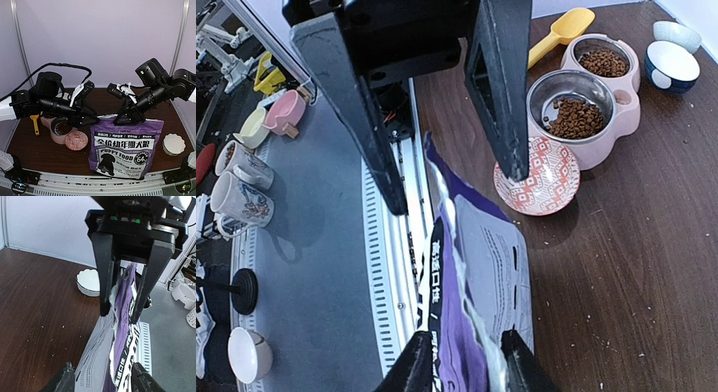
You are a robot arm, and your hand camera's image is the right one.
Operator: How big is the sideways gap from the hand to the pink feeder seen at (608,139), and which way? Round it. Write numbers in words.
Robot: Right twenty-two centimetres
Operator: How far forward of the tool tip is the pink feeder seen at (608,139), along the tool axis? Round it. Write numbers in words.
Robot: Thirty-one centimetres
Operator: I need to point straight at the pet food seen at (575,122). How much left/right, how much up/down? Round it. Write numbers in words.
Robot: Right seventeen centimetres; up three centimetres
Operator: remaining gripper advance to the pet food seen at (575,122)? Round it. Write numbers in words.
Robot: Thirty-four centimetres
